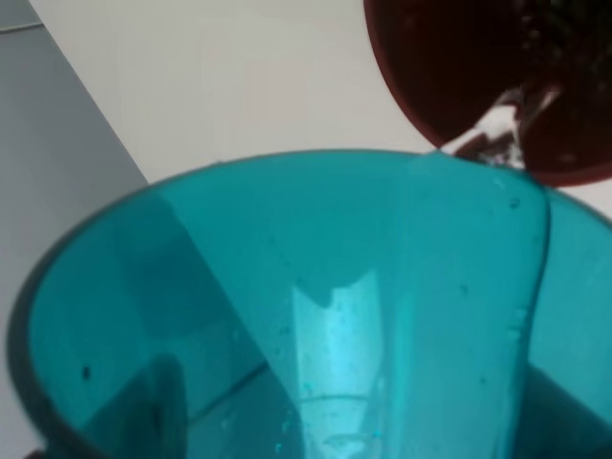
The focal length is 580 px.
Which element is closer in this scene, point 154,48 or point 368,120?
point 368,120

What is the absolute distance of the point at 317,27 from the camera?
269mm

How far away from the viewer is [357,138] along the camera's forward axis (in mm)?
279

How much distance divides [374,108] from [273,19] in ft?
0.23

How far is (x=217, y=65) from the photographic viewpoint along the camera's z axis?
1.115 ft

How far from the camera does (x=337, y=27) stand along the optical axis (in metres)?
0.26

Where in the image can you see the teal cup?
[288,316]

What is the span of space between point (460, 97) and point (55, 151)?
1.411ft

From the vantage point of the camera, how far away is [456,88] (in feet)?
0.51

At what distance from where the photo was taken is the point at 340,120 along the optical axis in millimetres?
283

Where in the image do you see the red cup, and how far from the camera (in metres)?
(450, 76), 0.154 metres

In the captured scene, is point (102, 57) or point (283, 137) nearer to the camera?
point (283, 137)

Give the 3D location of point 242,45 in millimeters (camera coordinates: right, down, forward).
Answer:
(-34, -98, 315)

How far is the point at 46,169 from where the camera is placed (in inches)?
19.34

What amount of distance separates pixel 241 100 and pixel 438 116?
0.669 ft

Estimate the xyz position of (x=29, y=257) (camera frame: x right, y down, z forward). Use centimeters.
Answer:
(-21.7, 2.5, 46.2)

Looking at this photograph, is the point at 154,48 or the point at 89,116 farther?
the point at 89,116

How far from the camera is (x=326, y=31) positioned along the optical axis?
0.27m

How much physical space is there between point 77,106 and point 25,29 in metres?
0.08
